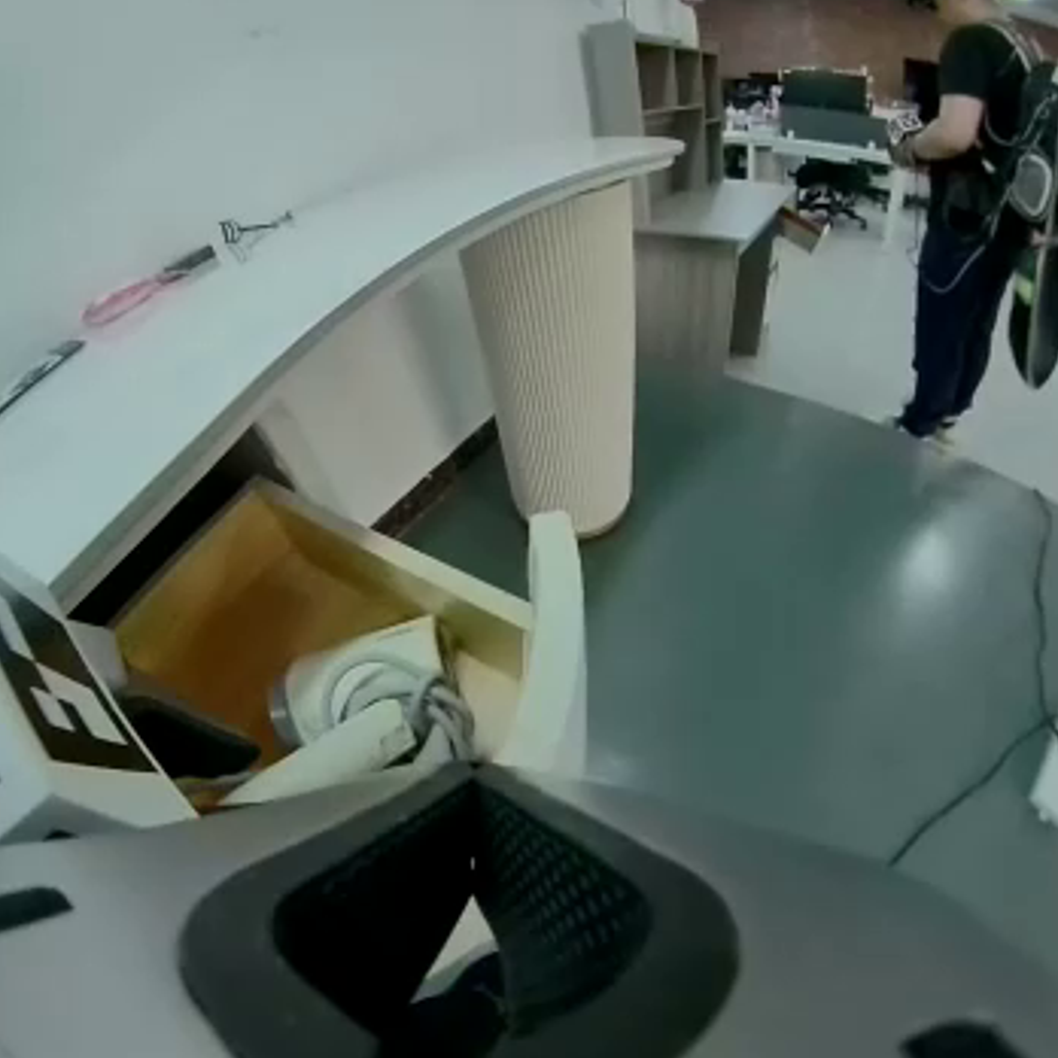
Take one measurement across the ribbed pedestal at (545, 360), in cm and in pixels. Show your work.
Real size ≈ 24.9 cm
Edges: (484, 360), (633, 360)
Size in pixels = 633 − 484 = 149 px
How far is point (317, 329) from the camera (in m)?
0.224
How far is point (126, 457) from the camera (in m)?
0.182
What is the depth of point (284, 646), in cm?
37.2
